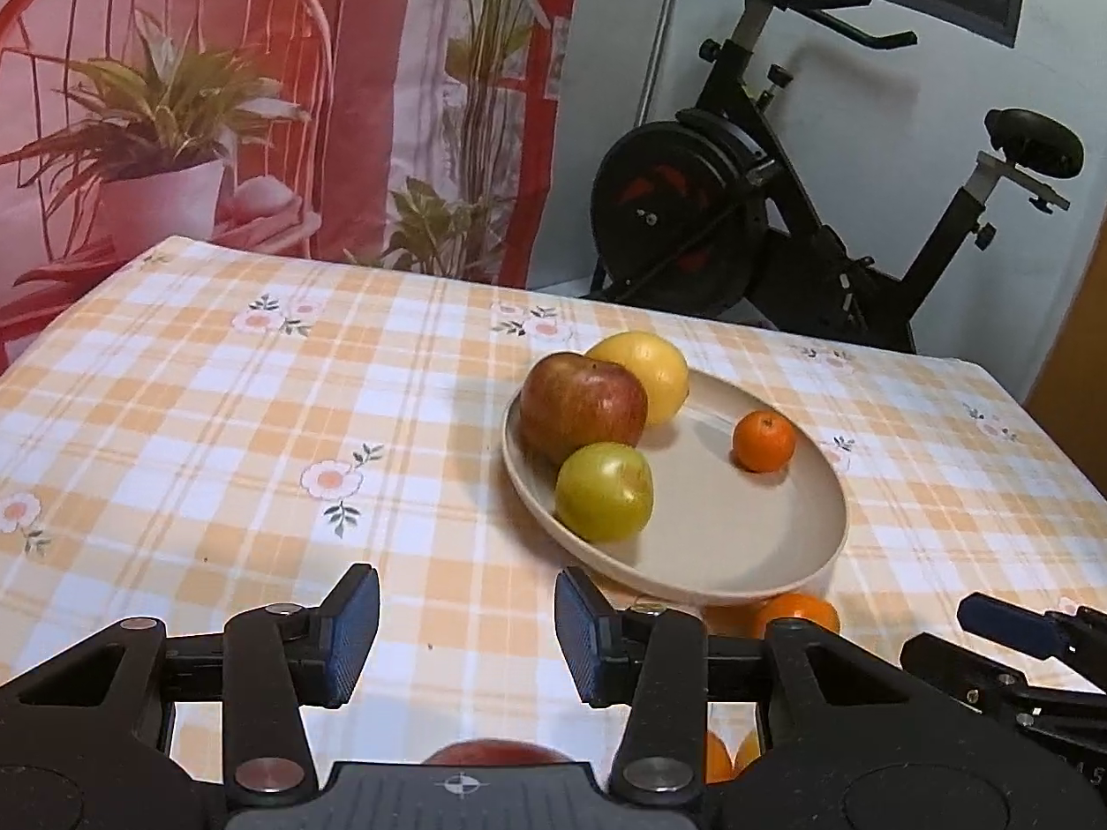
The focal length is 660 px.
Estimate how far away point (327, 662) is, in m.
0.098
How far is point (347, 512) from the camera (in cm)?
31.6
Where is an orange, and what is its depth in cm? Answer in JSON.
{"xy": [764, 437], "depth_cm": 35.7}
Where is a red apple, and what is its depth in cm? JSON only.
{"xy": [576, 402], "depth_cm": 31.7}
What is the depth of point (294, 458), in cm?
34.3
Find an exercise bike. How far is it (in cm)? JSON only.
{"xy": [685, 239], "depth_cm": 139.7}
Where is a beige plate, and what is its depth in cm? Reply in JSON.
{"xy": [729, 534], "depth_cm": 32.6}
